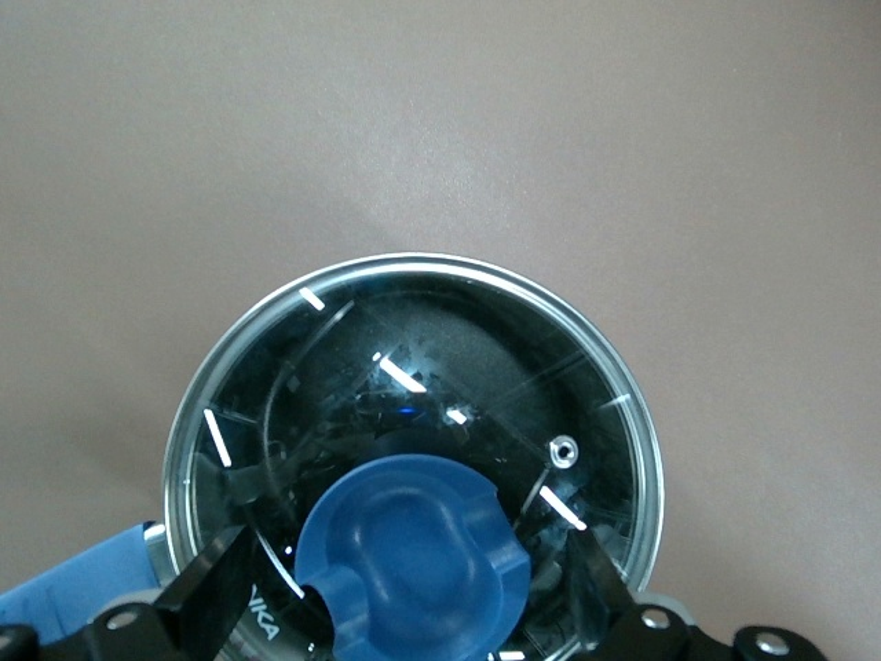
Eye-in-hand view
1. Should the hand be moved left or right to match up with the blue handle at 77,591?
left
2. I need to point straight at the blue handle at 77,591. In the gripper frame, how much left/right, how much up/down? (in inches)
4.6 in left / 1.1 in down
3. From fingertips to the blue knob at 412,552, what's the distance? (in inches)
about 0.9 in
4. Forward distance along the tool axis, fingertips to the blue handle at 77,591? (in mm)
about 17 mm
